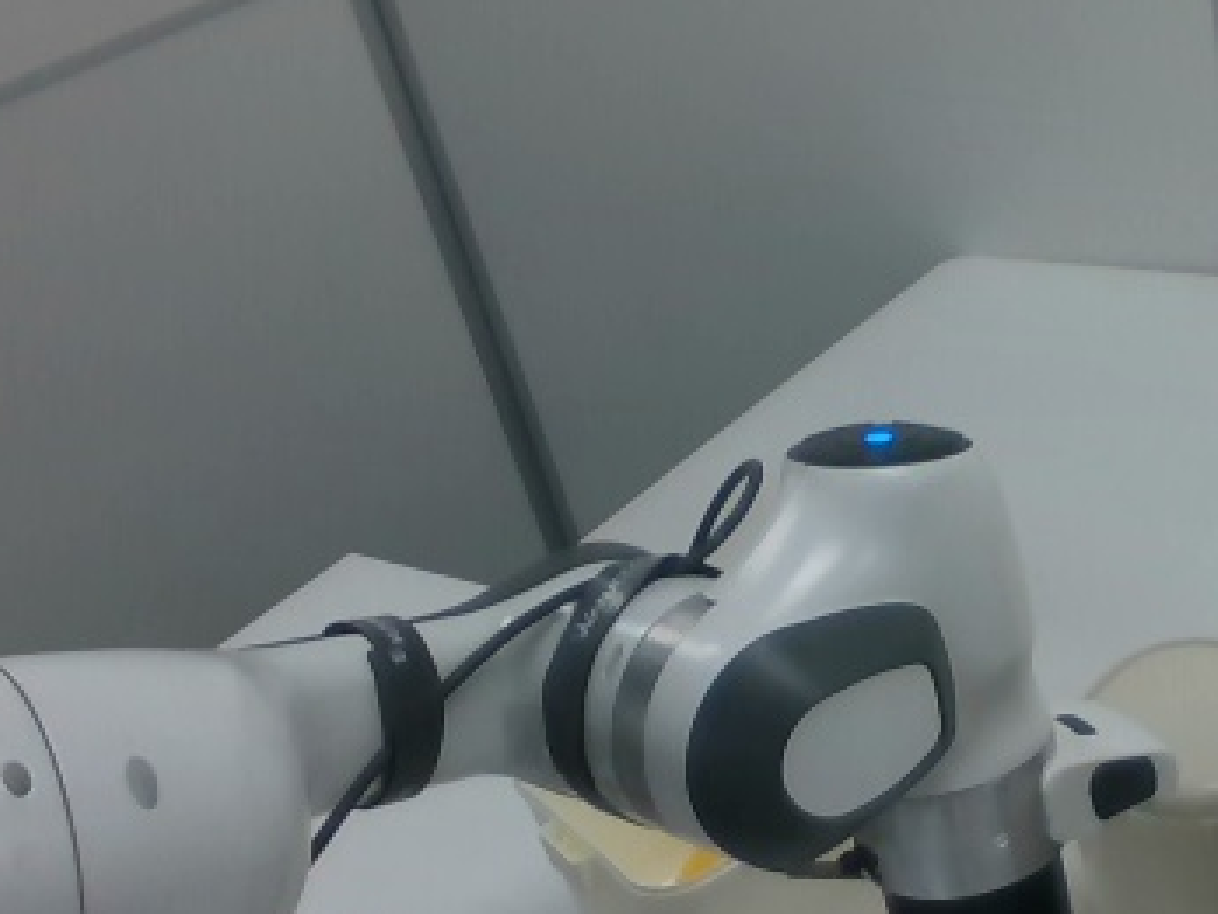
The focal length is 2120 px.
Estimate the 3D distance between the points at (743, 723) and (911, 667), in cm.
6.7
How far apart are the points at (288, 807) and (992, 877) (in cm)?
30.1
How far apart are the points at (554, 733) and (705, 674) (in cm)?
8.6
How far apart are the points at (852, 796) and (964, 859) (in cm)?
9.0
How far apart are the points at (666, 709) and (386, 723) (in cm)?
10.4
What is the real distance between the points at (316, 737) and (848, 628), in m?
0.184
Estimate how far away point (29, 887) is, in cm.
55.2
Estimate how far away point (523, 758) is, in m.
0.797
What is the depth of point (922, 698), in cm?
75.1
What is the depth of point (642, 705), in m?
0.734
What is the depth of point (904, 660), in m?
0.740
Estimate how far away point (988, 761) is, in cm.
80.0
